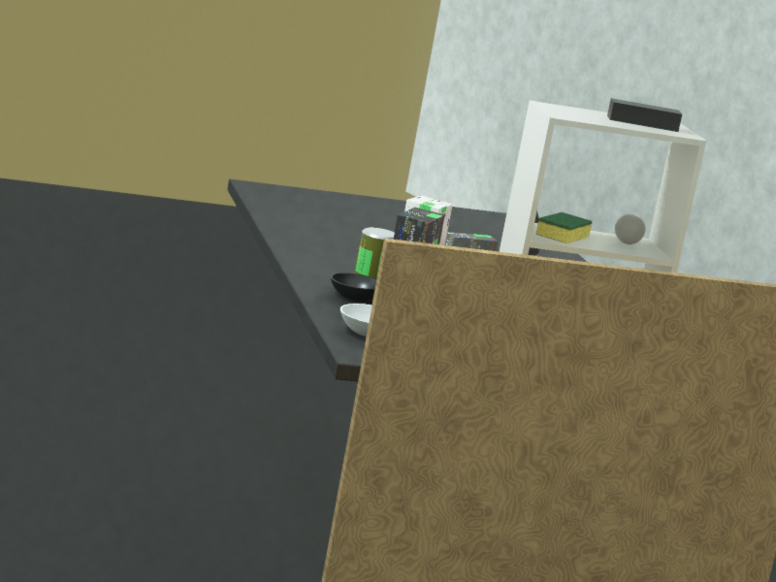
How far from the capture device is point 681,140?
3365mm

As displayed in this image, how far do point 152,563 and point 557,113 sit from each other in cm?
173.5

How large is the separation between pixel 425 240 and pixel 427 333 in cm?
62.8

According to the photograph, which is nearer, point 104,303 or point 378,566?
point 378,566

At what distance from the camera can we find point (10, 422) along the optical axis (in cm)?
524.9

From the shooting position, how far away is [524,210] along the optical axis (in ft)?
11.153

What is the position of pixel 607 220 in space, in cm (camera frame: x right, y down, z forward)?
(90.6, -29.0, 782.4)

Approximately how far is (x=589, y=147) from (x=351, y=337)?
4.627 metres

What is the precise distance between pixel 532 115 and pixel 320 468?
2.117 metres

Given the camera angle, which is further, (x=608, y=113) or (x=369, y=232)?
(x=369, y=232)

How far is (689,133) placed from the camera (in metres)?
3.422

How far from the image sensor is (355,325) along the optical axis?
135.17 inches

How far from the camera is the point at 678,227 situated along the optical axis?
3.426m

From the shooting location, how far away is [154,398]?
18.529ft

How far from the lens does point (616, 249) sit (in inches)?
135.20

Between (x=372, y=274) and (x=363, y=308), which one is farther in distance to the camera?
(x=372, y=274)

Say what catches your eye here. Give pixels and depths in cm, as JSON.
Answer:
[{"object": "block", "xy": [644, 114], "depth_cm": 340.3}, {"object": "sponge", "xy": [564, 227], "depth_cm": 340.6}]

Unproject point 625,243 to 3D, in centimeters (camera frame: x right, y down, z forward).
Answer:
(43.7, -8.7, 349.3)
